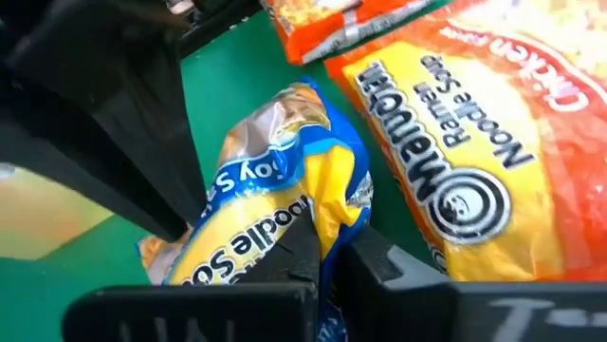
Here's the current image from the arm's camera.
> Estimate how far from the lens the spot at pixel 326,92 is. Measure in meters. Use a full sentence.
From where the picture was taken, the spot at pixel 326,92 is about 0.194 m away.
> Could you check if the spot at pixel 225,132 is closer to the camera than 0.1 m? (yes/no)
no
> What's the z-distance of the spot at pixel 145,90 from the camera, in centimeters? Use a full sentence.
The spot at pixel 145,90 has a depth from the camera of 10.8 cm.
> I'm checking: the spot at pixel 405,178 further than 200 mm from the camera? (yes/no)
no
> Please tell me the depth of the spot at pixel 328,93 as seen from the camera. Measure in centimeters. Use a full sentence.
Seen from the camera, the spot at pixel 328,93 lies at a depth of 19.3 cm.
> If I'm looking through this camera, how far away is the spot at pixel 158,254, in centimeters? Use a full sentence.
The distance between the lens and the spot at pixel 158,254 is 13.3 cm.
